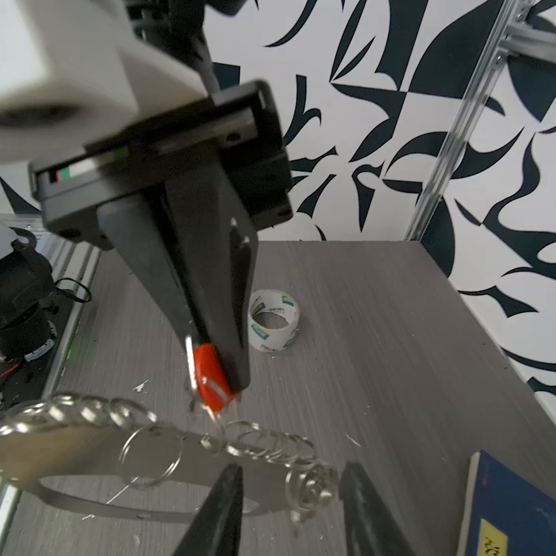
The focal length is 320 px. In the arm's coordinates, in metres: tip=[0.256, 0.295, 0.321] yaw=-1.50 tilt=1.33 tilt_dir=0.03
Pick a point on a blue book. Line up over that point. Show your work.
Blue book: at (520, 540)
Spot straight below the gripper: below the picture
Gap right in the picture ~ 0.311 m
Gap up in the picture ~ 0.068 m
Picture right, in the arm's axes = (cos(yaw), sin(yaw)) = (cos(-1.50), sin(-1.50)) = (0.071, -0.997)
Picture up, in the arm's axes = (-sin(yaw), cos(yaw)) = (0.997, 0.071)
Move = gap right * picture right + gap up * picture up = 0.311 * (0.071, -0.997) + 0.068 * (0.997, 0.071) = (0.090, -0.305) m
Goal = tip + move = (0.256, 0.295) + (0.090, -0.305) = (0.346, -0.010) m
Length of the move = sqrt(0.090**2 + (-0.305)**2) = 0.318 m
Already lined up (within 0.02 m)? 0.318 >= 0.02, so no
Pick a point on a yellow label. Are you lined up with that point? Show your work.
Yellow label: at (491, 544)
Spot straight below the gripper: below the picture
Gap right in the picture ~ 0.272 m
Gap up in the picture ~ 0.063 m
Picture right, in the arm's axes = (cos(yaw), sin(yaw)) = (cos(-1.50), sin(-1.50)) = (0.071, -0.997)
Picture up, in the arm's axes = (-sin(yaw), cos(yaw)) = (0.997, 0.071)
Move = gap right * picture right + gap up * picture up = 0.272 * (0.071, -0.997) + 0.063 * (0.997, 0.071) = (0.082, -0.267) m
Goal = tip + move = (0.256, 0.295) + (0.082, -0.267) = (0.338, 0.028) m
Length of the move = sqrt(0.082**2 + (-0.267)**2) = 0.279 m
Lined up (within 0.02 m)? 0.279 >= 0.02, so no
